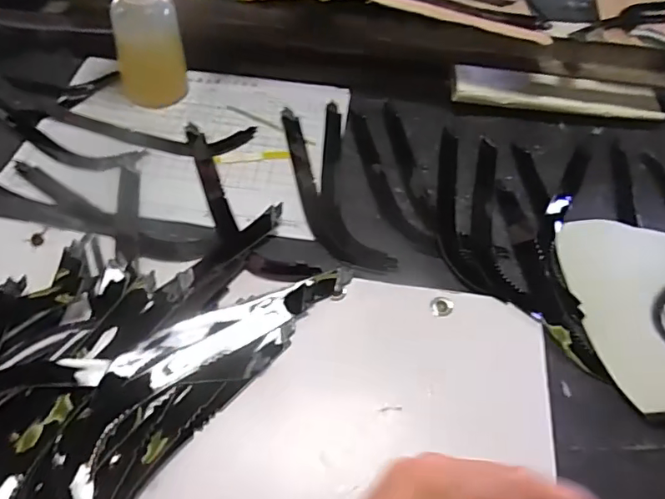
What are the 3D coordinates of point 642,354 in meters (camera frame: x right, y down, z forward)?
(0.214, 0.072, 0.367)

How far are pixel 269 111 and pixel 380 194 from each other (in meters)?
0.15

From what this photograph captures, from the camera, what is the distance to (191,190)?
0.46 meters

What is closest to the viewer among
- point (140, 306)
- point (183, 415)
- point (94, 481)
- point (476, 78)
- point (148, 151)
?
point (94, 481)

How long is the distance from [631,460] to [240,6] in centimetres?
49.1

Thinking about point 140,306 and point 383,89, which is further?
point 383,89

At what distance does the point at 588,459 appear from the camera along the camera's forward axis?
33.3 cm

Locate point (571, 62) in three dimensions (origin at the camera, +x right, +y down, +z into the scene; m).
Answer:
(0.245, -0.192, 0.540)

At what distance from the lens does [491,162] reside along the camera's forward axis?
0.51 m

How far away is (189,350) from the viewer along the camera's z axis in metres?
0.36

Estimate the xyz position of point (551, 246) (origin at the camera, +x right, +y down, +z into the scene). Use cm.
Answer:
(18.1, -0.2, 43.8)

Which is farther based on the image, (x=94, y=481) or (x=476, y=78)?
(x=476, y=78)

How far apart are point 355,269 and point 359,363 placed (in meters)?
0.08

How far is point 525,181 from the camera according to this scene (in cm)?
48.8

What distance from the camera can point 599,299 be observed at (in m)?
0.40

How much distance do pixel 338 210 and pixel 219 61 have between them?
0.23 m

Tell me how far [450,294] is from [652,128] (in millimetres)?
324

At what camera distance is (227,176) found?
0.47 m

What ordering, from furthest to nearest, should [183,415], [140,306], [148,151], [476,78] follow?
[476,78] → [148,151] → [140,306] → [183,415]

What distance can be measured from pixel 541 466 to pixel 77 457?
0.28m

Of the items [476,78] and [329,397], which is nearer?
[329,397]

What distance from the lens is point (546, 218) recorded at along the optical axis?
454mm

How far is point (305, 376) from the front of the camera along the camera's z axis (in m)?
0.36
